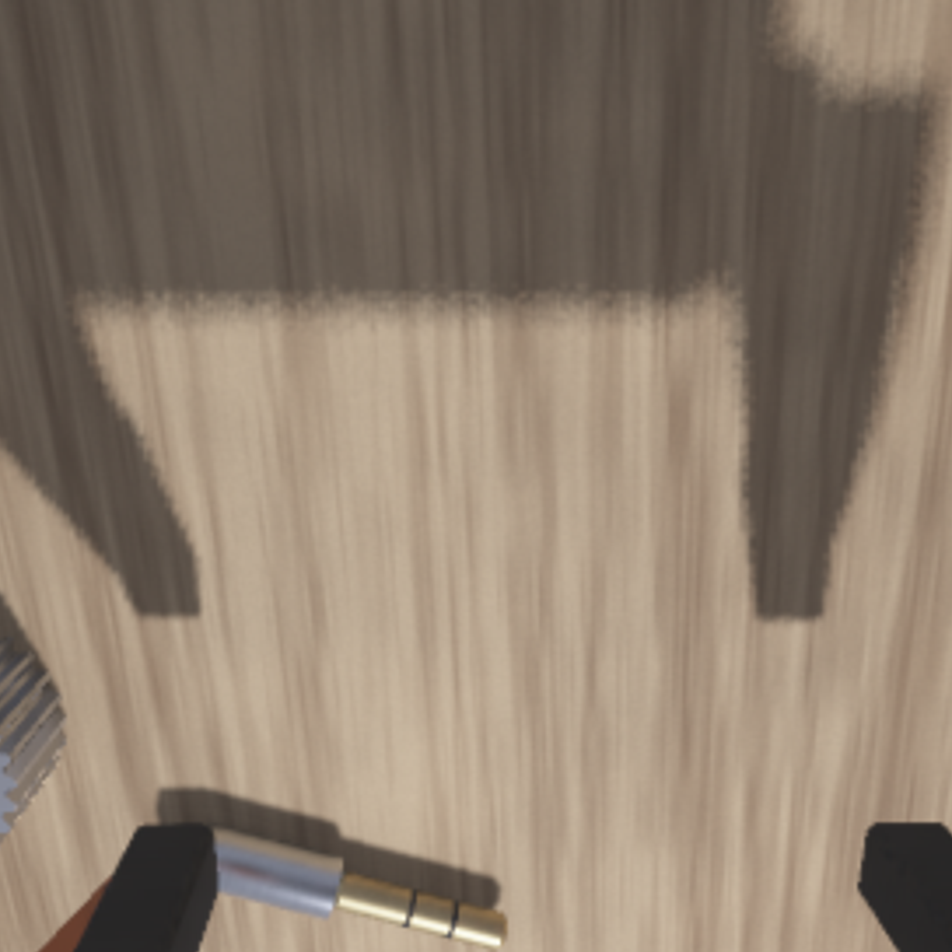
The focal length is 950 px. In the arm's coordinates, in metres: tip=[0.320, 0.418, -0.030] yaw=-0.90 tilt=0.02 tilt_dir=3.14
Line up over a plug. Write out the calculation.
Plug: at (323, 887)
Spot straight below the gripper: (518, 725)
Offset right in the image ≈ -0.031 m
Offset up in the image ≈ -0.025 m
Image right, in the arm's axes = (cos(yaw), sin(yaw)) = (cos(-0.90), sin(-0.90)) = (0.622, -0.783)
Image up, in the arm's axes = (-sin(yaw), cos(yaw)) = (0.783, 0.622)
Move = offset right × image right + offset up × image up = -0.031 × (0.622, -0.783) + (-0.025) × (0.783, 0.622) = (-0.039, 0.009) m
Goal = tip + move = (0.320, 0.418) + (-0.039, 0.009) = (0.281, 0.427) m
Distance to move = √((-0.039)² + 0.009²) = 0.040 m
Lined up to begin with (within 0.02 m)? 0.040 ≥ 0.02, so no
